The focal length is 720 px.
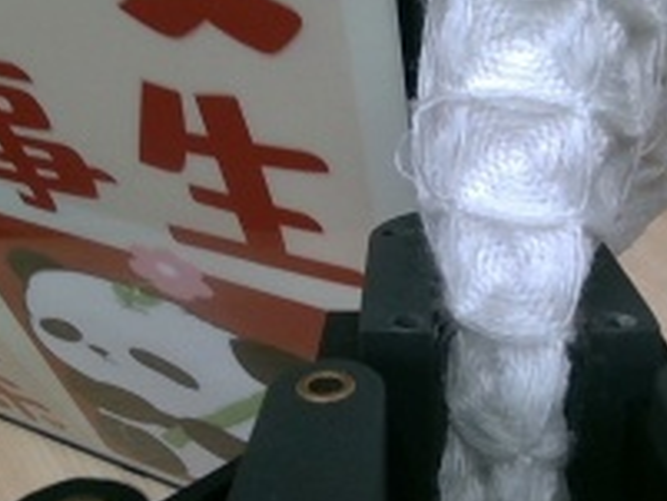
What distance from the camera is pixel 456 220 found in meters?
0.076

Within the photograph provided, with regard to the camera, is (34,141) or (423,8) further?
(34,141)

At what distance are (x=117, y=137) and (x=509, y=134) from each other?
0.097 meters

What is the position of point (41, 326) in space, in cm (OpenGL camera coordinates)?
(-9.1, -2.4, -24.0)

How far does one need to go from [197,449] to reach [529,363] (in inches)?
8.54

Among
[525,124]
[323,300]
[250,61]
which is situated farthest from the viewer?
[323,300]

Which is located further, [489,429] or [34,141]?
[34,141]

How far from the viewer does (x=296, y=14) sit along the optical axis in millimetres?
108

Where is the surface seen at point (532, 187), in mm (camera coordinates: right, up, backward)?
(21, 7, -73)

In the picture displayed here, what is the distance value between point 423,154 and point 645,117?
0.025 meters

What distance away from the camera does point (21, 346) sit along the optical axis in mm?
262

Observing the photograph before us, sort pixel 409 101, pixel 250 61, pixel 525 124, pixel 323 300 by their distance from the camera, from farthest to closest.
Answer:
pixel 323 300, pixel 250 61, pixel 409 101, pixel 525 124

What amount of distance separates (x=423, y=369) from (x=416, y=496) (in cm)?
1.5

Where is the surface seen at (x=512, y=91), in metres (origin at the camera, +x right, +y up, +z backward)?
(0.018, 0.016, -0.072)

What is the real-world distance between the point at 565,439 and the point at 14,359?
0.800 feet

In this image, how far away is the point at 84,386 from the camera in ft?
0.879

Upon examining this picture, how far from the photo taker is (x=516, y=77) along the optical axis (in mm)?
72

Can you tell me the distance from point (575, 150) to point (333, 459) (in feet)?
0.127

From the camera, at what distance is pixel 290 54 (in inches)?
4.30

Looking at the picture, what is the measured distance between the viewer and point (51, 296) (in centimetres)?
21.8

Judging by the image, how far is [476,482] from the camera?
0.078 meters

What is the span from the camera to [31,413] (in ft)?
1.074
